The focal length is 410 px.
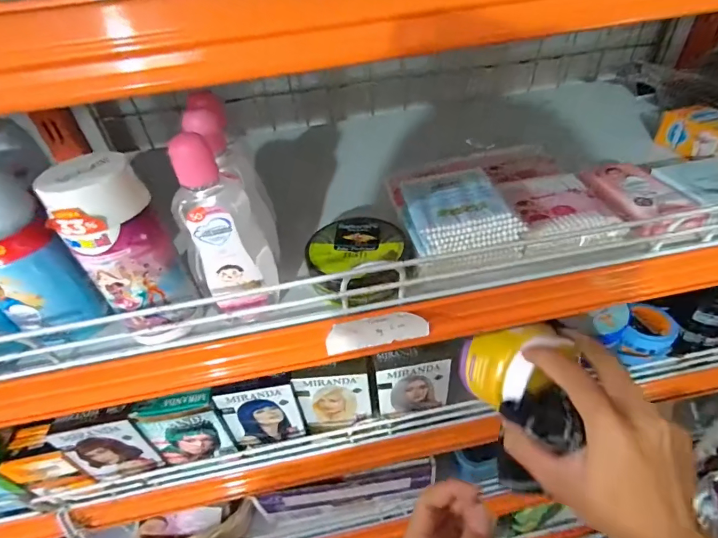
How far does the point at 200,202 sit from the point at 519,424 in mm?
271

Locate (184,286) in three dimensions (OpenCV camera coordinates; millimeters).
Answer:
(-115, 11, 270)

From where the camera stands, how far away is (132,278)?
242 millimetres

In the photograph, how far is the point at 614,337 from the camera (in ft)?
1.22

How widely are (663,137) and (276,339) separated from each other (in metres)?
0.43

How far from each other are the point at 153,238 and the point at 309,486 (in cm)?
35.6

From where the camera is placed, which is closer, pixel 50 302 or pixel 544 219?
pixel 50 302

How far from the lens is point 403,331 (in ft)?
0.99

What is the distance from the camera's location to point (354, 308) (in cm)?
28.8

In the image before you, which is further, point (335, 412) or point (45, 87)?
point (335, 412)

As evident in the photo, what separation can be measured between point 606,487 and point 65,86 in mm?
373

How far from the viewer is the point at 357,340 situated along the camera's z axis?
11.77 inches

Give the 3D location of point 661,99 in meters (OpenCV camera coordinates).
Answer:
(0.355, -0.199, 0.479)

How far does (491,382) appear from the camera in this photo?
1.072 ft

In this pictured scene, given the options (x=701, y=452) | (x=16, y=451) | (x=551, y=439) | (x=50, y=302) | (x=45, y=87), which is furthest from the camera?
(x=701, y=452)

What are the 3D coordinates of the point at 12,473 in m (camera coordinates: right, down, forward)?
(-0.300, 0.178, 0.354)

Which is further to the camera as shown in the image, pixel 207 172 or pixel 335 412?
pixel 335 412

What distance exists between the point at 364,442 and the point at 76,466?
26.1 centimetres

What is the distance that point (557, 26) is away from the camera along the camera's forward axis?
178 mm

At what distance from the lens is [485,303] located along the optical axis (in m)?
0.30

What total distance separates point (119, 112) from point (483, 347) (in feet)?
1.71

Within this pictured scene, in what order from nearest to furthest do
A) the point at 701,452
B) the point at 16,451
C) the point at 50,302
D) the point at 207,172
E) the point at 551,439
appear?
the point at 207,172, the point at 50,302, the point at 551,439, the point at 16,451, the point at 701,452

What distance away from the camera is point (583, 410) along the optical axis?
0.887 feet
